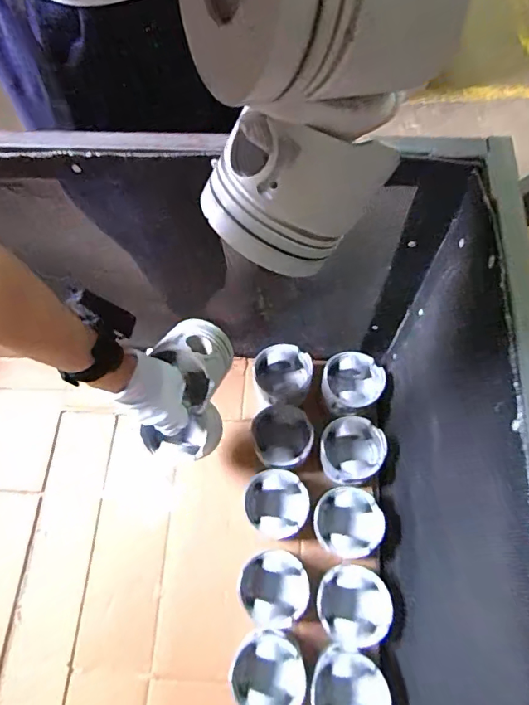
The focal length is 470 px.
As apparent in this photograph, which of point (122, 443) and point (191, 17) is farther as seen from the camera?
point (122, 443)

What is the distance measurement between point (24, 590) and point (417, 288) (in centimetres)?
69.7

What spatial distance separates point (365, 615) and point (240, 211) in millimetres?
579

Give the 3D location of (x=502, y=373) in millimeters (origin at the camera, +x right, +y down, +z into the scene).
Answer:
(176, 16, 345)

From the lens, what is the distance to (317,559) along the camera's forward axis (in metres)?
0.686

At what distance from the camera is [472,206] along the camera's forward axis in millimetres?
413

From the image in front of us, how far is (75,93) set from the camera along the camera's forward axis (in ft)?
1.394

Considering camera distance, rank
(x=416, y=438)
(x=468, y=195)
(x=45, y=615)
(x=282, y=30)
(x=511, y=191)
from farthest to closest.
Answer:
(x=45, y=615)
(x=416, y=438)
(x=468, y=195)
(x=511, y=191)
(x=282, y=30)

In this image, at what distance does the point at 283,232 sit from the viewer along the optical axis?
0.893 ft

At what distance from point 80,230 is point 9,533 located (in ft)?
1.924

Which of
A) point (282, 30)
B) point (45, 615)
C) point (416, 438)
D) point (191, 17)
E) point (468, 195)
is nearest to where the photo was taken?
point (282, 30)

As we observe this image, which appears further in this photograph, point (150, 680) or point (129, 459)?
point (129, 459)

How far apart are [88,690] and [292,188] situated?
708mm

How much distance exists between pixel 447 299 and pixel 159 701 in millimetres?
636

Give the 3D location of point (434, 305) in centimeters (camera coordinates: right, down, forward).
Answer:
(19.5, -5.4, 53.2)

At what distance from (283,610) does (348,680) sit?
117 mm

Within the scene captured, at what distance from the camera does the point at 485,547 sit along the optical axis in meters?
0.387

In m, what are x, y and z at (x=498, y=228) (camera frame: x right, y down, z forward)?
(0.188, -0.099, 0.373)

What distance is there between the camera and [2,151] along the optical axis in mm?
427

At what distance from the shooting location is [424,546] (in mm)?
554

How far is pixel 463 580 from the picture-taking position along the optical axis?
0.444 meters

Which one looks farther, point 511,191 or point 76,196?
point 76,196

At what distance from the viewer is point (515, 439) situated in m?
0.318
